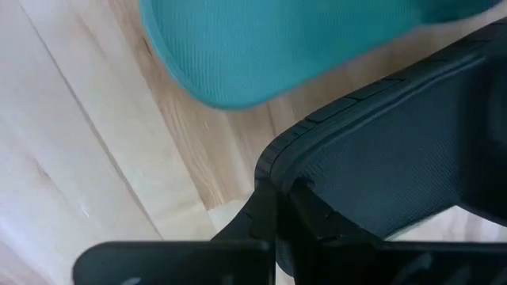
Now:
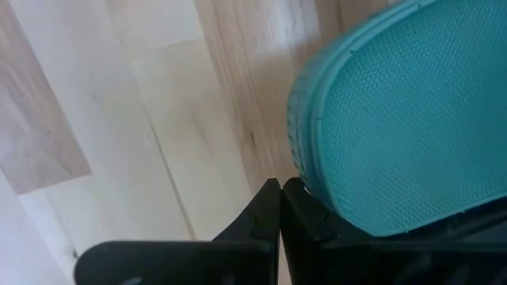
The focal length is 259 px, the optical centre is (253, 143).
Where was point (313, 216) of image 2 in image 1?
on the gripper
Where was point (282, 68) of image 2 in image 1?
out of view
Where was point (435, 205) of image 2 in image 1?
[293, 79]
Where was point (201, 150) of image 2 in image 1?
[95, 56]
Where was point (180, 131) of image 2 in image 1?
[68, 36]
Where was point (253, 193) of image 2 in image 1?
[154, 98]
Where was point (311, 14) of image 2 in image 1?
out of view
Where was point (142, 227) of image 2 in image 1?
[47, 138]
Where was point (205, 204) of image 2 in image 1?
[109, 111]
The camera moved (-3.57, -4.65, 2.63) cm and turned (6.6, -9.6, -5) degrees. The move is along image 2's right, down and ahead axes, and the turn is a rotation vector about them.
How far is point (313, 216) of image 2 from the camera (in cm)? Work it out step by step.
In image 1: it moves with the camera, so can't triangulate
Depth ≈ 7.1 cm
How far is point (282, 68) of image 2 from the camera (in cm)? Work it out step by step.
In image 1: out of view, so can't triangulate
Depth ≈ 14.7 cm
